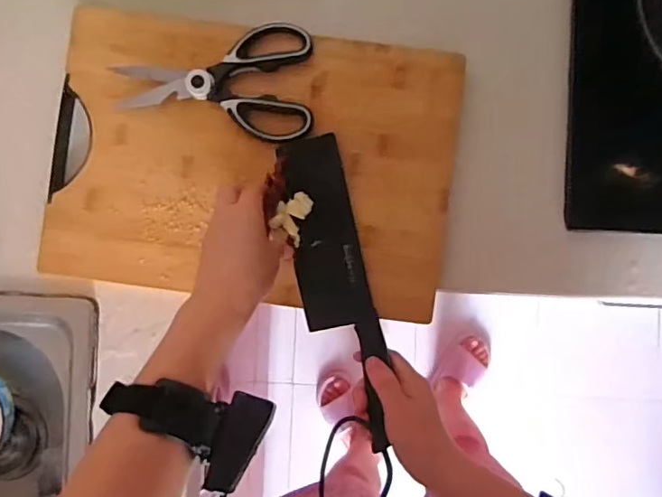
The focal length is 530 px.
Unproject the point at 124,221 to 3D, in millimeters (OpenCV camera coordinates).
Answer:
(-196, -23, 510)

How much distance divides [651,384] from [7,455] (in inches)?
60.07

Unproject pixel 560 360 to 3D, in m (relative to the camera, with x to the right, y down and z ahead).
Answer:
(0.710, 0.348, 1.595)

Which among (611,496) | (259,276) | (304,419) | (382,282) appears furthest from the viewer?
(611,496)

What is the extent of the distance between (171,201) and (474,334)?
3.015 feet

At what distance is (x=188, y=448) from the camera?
1.159 ft

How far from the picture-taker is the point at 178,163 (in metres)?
0.517

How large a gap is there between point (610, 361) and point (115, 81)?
59.18 inches

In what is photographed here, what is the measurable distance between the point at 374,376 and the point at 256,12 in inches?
14.56

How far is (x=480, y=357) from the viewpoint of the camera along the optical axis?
4.055 ft

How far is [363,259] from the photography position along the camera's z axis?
1.632 ft

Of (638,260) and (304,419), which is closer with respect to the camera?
(638,260)

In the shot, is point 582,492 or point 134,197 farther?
point 582,492

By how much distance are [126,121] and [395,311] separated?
1.021 ft

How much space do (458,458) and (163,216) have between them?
1.140 ft

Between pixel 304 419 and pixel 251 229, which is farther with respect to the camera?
pixel 304 419

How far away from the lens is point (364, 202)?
1.658ft

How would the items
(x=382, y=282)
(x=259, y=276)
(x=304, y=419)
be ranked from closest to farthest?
(x=259, y=276)
(x=382, y=282)
(x=304, y=419)

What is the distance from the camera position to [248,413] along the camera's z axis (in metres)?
0.373

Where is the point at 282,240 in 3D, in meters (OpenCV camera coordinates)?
(-0.045, -0.005, 0.495)

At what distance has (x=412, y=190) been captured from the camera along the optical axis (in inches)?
19.96

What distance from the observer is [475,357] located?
123.5 centimetres

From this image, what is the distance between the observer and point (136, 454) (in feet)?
1.054
